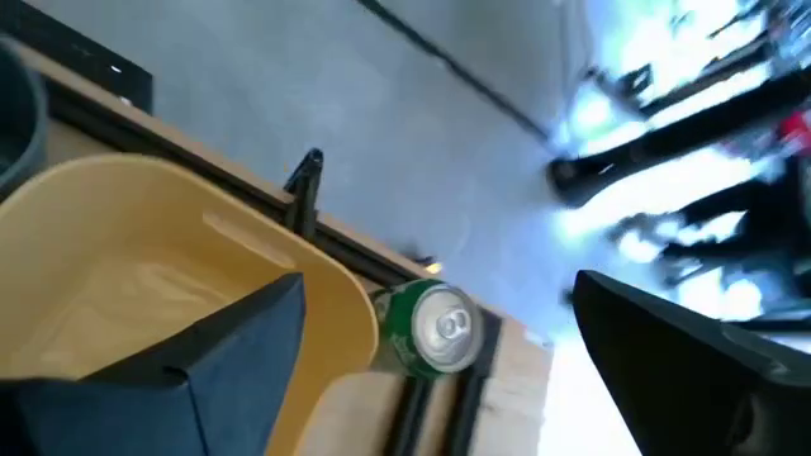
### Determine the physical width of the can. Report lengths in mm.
70mm

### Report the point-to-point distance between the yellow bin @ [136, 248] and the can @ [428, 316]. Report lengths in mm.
198mm

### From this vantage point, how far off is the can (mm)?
263mm

